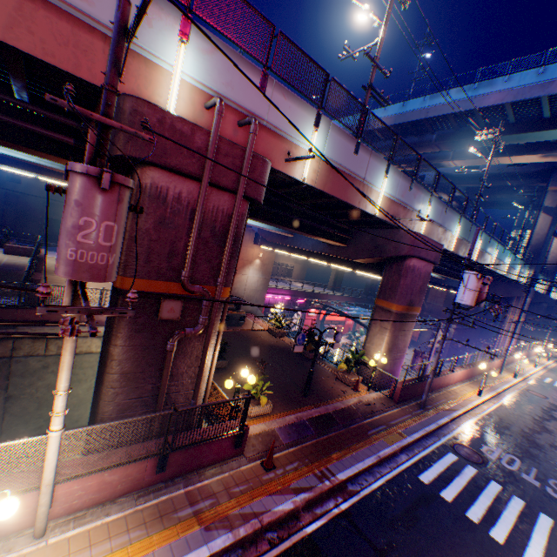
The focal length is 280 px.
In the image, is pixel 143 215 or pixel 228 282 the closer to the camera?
pixel 143 215

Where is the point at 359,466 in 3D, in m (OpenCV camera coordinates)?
(2.80, 6.53, 9.70)

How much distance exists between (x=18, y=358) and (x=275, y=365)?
41.2 ft

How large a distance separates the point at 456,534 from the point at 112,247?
1176 centimetres

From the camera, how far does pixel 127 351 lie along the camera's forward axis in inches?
295

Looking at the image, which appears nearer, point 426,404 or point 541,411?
point 426,404

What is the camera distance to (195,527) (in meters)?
6.43

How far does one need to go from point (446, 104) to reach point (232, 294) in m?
30.6

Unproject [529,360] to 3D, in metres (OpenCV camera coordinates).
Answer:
(32.54, 10.66, 36.09)

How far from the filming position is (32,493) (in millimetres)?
5551

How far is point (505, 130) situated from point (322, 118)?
97.3 feet

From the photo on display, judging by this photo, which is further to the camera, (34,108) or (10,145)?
(10,145)

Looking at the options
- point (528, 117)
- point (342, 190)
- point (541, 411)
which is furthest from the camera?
point (528, 117)

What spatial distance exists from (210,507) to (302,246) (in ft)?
55.9

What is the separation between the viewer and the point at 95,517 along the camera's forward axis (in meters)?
6.14

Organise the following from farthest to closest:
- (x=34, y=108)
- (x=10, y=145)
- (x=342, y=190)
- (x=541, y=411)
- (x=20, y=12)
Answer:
(x=541, y=411) → (x=342, y=190) → (x=10, y=145) → (x=34, y=108) → (x=20, y=12)

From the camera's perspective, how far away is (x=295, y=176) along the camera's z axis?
407 inches

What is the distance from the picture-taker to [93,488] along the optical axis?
20.6 ft

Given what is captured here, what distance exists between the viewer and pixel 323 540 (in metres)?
7.06

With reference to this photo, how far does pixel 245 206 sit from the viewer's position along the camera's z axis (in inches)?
339

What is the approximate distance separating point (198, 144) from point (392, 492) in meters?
12.1

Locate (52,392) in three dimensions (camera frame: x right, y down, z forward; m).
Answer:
(-11.75, 5.91, 14.48)

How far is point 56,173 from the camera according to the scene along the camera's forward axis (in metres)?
21.4
